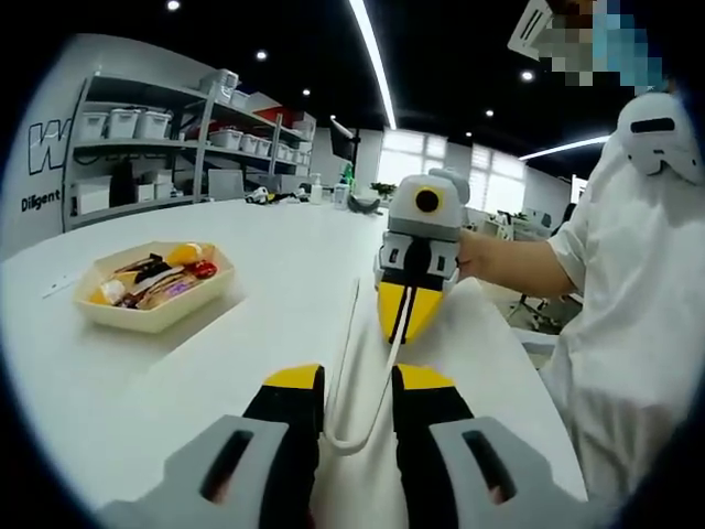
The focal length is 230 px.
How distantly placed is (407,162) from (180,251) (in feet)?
18.472

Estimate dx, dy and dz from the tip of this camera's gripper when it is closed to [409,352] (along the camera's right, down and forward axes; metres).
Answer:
(0.047, 0.024, 0.061)

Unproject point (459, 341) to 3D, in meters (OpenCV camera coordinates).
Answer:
(0.102, 0.077, 0.207)

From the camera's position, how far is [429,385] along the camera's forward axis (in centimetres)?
8.8

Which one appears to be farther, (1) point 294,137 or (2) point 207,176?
(1) point 294,137

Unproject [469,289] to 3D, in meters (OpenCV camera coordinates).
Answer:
(0.184, 0.041, 0.350)

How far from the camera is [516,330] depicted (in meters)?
0.386

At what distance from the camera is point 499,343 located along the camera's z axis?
204 mm

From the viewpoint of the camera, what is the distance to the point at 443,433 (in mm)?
51

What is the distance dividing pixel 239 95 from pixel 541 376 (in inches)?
134.03

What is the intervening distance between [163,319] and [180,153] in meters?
2.838

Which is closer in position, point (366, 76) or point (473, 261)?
point (473, 261)

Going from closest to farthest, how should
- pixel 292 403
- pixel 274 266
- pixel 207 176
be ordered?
pixel 292 403
pixel 274 266
pixel 207 176

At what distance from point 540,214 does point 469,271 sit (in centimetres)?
636.3

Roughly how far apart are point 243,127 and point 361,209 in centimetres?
291.4

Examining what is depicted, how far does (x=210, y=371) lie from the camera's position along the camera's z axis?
0.408 ft

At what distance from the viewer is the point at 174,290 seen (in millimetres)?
168

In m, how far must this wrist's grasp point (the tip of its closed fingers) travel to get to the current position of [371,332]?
0.087

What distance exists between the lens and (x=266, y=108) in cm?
321.1

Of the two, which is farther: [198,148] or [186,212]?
[198,148]

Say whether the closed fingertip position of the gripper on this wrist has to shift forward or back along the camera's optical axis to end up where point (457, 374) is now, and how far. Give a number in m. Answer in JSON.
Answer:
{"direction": "forward", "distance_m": 0.036}

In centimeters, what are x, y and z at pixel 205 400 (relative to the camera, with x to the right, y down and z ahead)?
(-9.3, 8.3, 10.1)

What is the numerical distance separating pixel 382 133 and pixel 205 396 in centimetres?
596.5

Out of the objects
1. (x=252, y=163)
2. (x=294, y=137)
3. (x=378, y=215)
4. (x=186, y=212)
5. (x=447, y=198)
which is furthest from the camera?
(x=294, y=137)

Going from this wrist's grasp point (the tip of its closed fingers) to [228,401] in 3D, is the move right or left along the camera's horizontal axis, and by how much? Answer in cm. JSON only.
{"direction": "left", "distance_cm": 7.6}

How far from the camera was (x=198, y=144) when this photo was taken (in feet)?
5.537

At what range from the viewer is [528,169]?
14.355 ft
